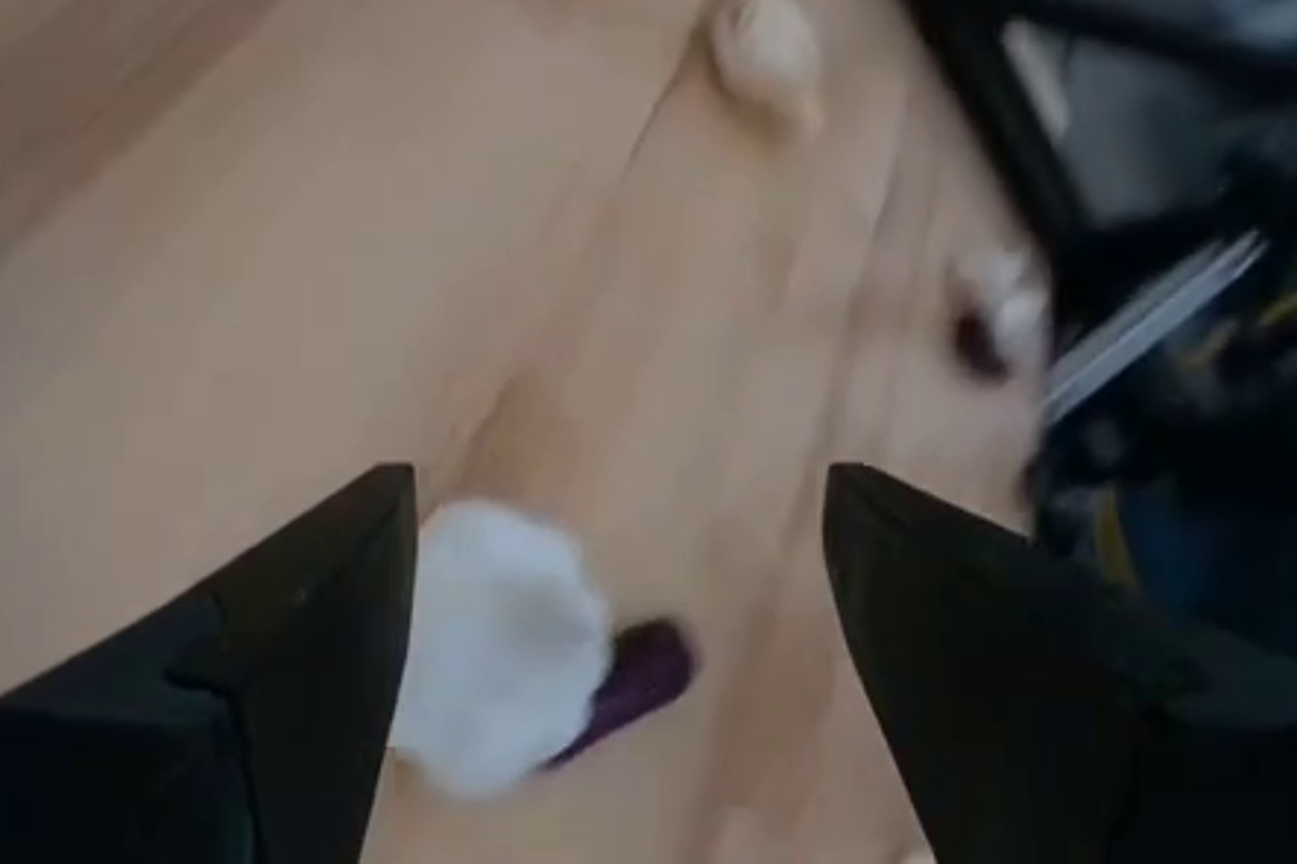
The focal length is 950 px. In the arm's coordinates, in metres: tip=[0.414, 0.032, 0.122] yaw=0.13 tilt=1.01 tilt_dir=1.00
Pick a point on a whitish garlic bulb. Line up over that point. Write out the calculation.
Whitish garlic bulb: pixel (771, 57)
Where the gripper would land: (172, 590)
Offset right in the image ≈ 0.187 m
Offset up in the image ≈ 0.207 m
Image right, in the arm's axes = (cos(yaw), sin(yaw)) = (cos(0.13), sin(0.13)) = (0.992, 0.130)
Image up, in the arm's axes = (-sin(yaw), cos(yaw)) = (-0.130, 0.992)
Move = offset right × image right + offset up × image up = 0.187 × (0.992, 0.130) + 0.207 × (-0.130, 0.992) = (0.159, 0.230) m
Goal = tip + move = (0.414, 0.032) + (0.159, 0.230) = (0.573, 0.262) m
Length of the move = √(0.159² + 0.230²) = 0.280 m
Already lined up (within 0.02 m)? 0.280 ≥ 0.02, so no
